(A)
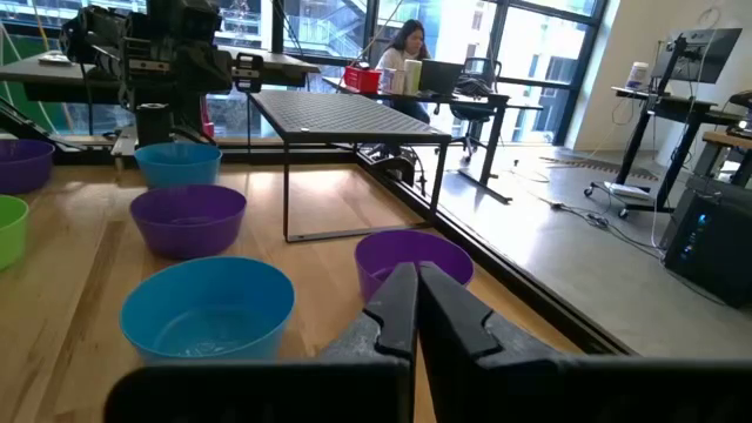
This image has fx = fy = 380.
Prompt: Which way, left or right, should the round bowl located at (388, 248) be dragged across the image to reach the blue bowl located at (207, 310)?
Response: left

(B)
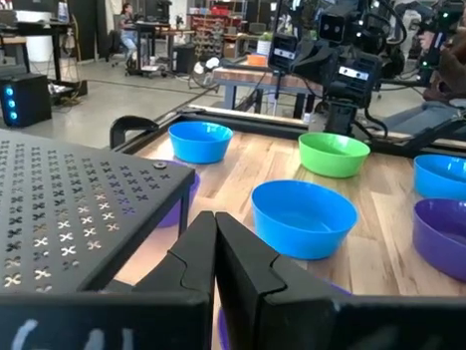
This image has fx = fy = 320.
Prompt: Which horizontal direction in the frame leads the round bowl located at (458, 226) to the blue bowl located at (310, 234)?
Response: left

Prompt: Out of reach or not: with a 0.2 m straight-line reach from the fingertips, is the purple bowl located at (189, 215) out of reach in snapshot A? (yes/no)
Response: yes

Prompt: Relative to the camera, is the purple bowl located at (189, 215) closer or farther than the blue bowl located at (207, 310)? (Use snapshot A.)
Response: farther

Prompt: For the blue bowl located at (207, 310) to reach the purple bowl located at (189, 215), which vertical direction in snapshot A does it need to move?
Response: up

